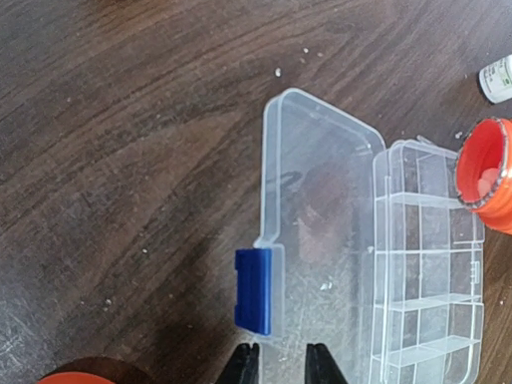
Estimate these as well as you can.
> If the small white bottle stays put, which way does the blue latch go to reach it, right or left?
Right
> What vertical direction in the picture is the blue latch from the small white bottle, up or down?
Down
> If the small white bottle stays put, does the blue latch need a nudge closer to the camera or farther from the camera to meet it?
Farther
